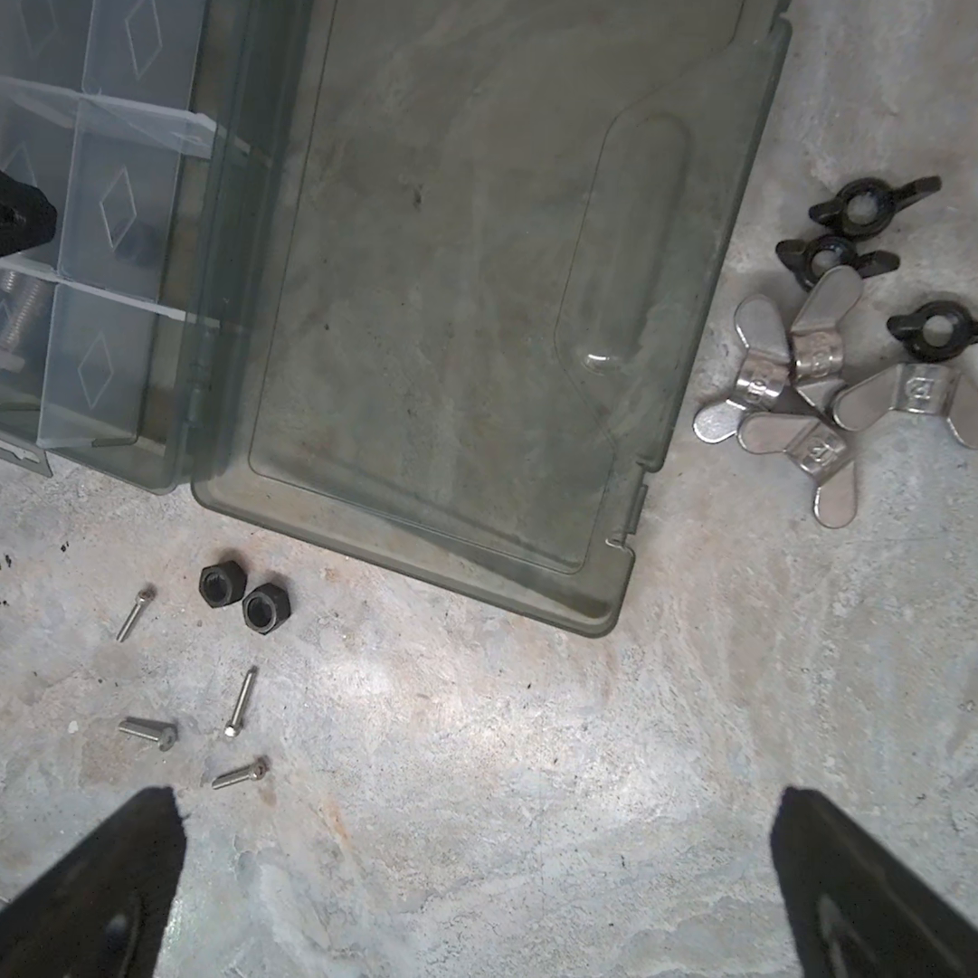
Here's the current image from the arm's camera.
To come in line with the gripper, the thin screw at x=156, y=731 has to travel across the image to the right.
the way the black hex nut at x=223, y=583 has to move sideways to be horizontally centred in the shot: right.
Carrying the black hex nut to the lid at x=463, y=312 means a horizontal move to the right in the frame.
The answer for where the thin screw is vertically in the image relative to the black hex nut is down.
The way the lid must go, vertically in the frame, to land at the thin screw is down.
